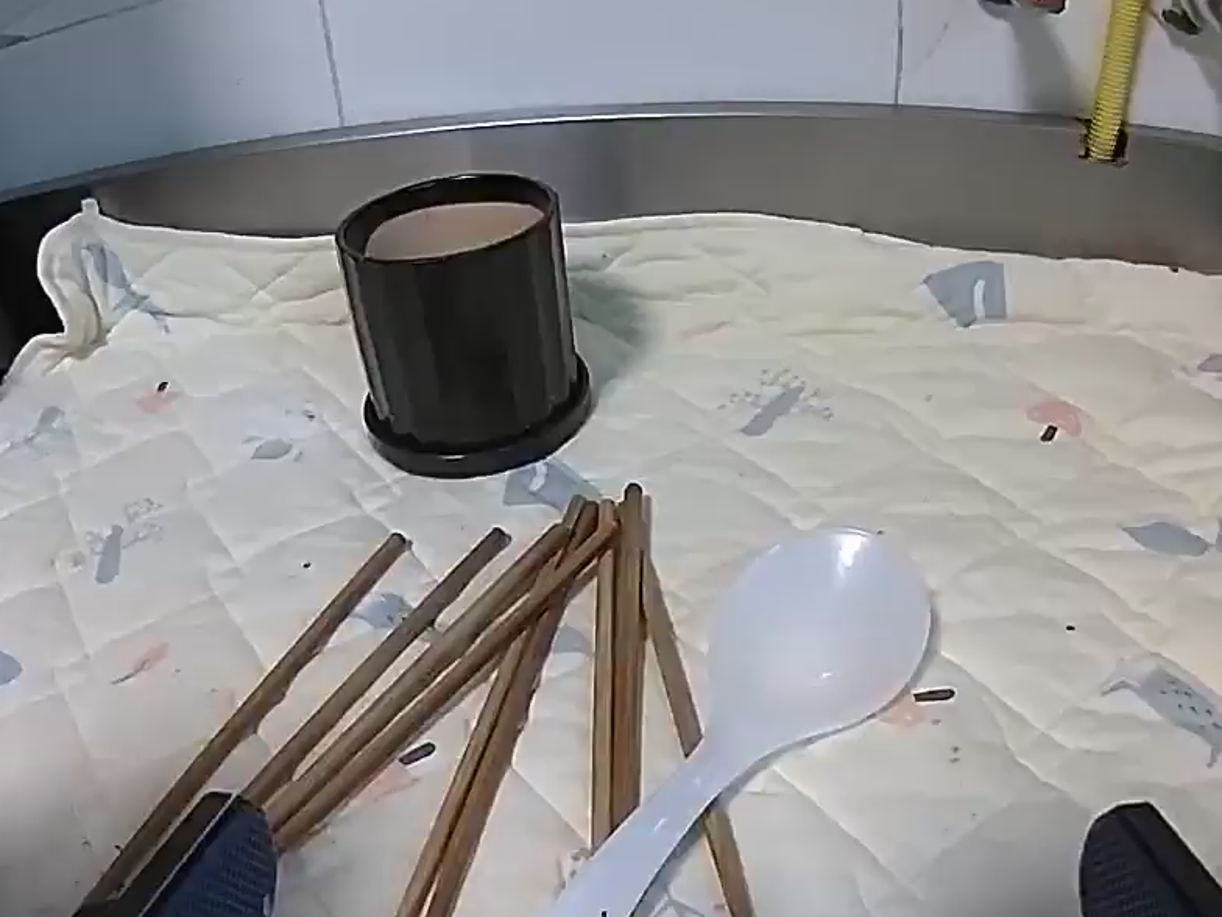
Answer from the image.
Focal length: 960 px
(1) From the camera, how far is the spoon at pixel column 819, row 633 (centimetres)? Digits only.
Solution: 35.1
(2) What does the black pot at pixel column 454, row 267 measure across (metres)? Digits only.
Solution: 0.096
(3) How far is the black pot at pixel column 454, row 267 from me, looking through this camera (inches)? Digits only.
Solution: 14.8
